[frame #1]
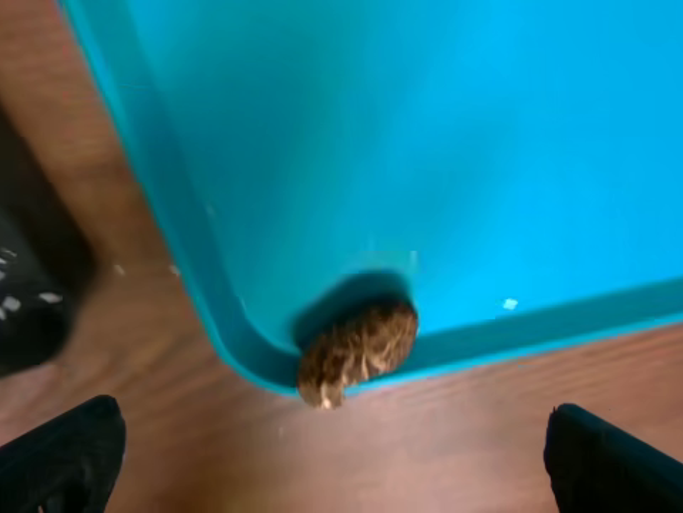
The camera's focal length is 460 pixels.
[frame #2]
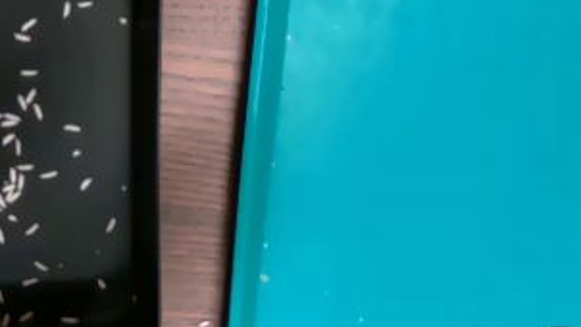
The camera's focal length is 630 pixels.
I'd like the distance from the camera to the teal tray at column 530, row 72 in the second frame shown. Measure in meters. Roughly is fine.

0.32

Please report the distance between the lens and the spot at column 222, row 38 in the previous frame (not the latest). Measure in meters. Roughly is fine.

0.17

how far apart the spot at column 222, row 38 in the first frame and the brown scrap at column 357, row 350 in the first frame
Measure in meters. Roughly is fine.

0.13

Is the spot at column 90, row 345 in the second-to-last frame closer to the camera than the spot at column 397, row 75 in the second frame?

yes

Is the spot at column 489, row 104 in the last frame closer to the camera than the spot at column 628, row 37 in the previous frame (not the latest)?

no

